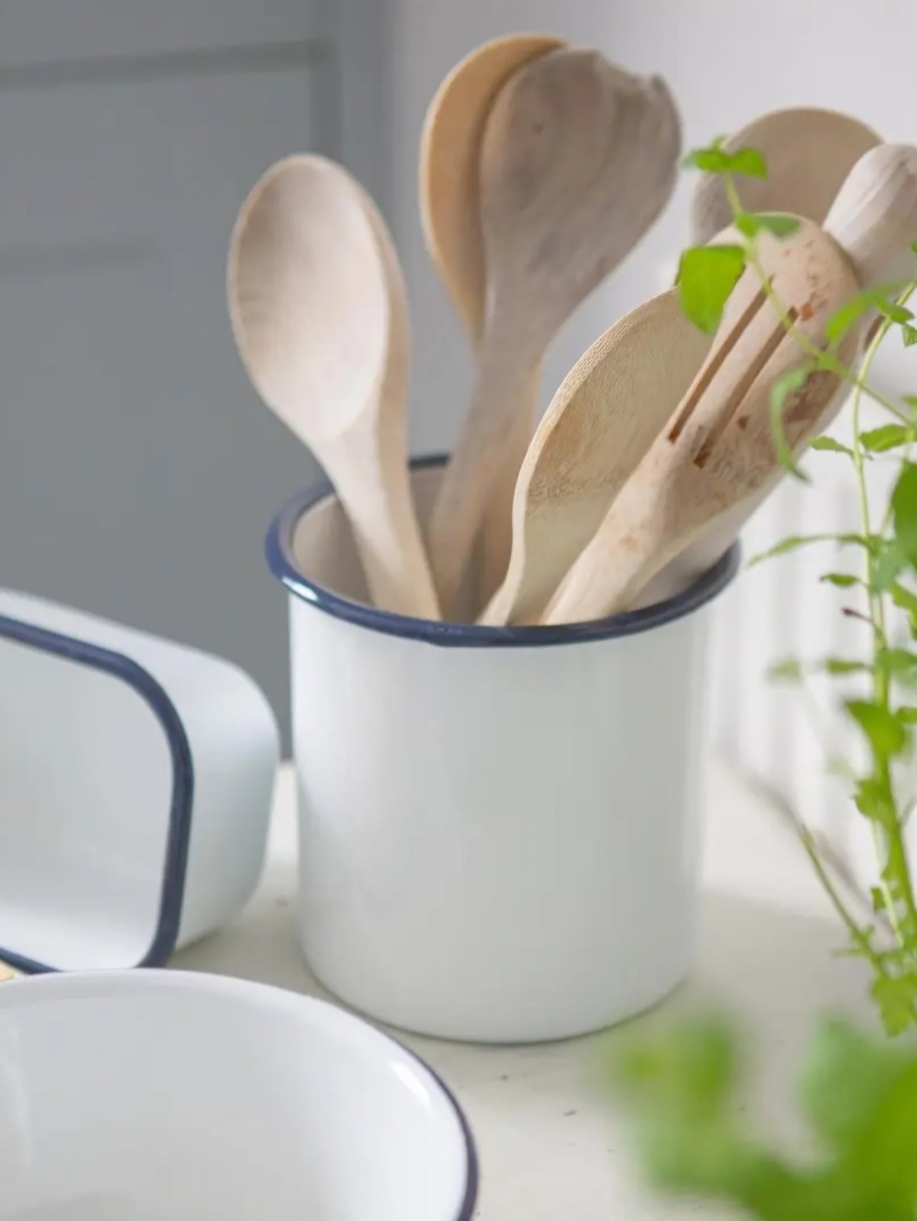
For the white enamel utensil pot, is its width over 0.2 m?
no
How far off is the wooden spatula seen at x=547, y=249 from whoever took this picture? Round it.
Depth: 0.80 m.
how far is it the white enamel utensil pot seen at x=492, y=796 to the wooden spatula seen at x=547, y=249
Round it.
About 0.18 m, straight-line.
